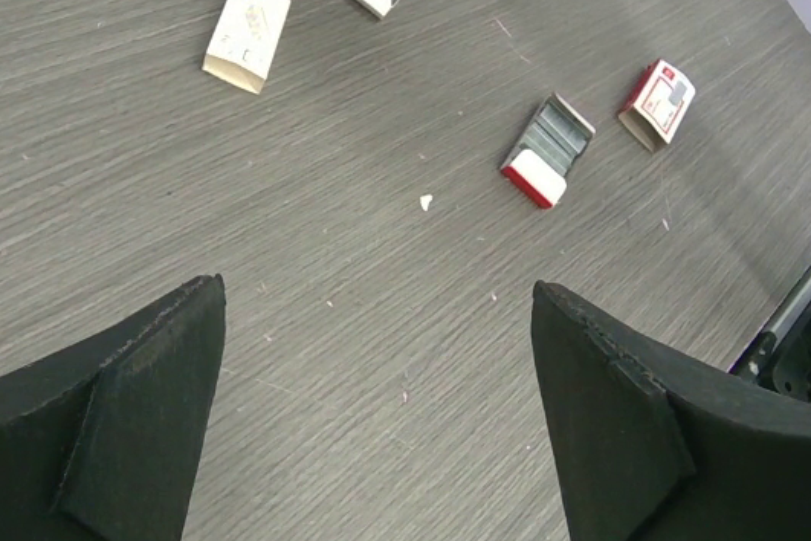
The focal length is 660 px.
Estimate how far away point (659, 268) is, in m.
0.422
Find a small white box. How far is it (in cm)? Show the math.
Pixel: (246, 34)
Endpoints: (218, 23), (277, 45)
Size in the image = √((277 - 218)² + (45 - 23)²) = 63 px
Real size ≈ 3.0 cm
Depth = focal length × real size / size in the image = 660 × 3.0 / 63 = 31.4 cm
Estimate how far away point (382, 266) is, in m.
0.332
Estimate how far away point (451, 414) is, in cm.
31.9
